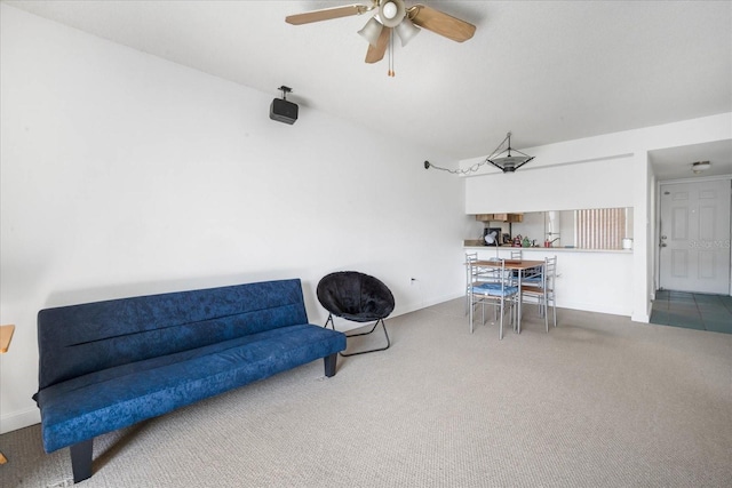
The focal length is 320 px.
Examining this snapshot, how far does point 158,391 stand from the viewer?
1765 millimetres

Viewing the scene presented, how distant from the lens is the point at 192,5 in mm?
1996

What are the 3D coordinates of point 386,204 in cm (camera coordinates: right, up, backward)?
(27, 55, -444)

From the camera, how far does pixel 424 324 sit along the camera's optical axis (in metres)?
4.21

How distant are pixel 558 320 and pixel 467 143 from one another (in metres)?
2.80

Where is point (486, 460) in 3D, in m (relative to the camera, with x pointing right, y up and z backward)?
(0.64, -1.15, -1.72)

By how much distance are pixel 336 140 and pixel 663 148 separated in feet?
13.2

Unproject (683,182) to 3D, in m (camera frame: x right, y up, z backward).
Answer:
(6.06, 1.18, -6.19)

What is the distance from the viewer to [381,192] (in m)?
4.38

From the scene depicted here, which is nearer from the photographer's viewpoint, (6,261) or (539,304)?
(6,261)

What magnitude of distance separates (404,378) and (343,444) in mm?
927

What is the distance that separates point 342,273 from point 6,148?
2.70 meters

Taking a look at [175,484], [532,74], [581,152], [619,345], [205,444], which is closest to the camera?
[175,484]

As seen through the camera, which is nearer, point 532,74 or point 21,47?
point 21,47

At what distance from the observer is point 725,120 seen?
11.8 feet

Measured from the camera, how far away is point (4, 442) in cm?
188

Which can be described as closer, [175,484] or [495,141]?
[175,484]

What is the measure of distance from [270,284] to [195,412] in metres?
1.11

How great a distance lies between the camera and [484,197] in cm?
583

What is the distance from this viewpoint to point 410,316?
4.61m

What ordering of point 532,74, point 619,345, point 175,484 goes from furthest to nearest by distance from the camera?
1. point 619,345
2. point 532,74
3. point 175,484

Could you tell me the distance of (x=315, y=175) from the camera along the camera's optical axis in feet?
11.8

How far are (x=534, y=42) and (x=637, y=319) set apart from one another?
388cm
